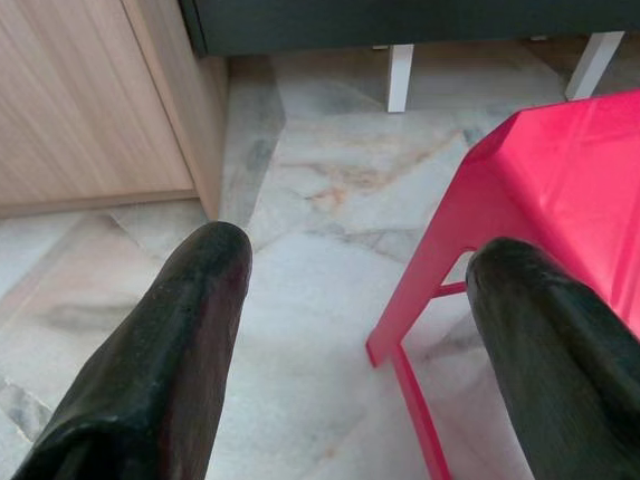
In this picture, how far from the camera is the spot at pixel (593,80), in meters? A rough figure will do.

0.92m

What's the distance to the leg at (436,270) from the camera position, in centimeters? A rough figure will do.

39cm

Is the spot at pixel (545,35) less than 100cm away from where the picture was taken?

yes

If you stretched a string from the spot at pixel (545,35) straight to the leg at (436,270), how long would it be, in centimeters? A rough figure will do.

58cm

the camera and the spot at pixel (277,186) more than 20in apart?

yes

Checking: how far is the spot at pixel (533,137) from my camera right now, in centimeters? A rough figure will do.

28cm

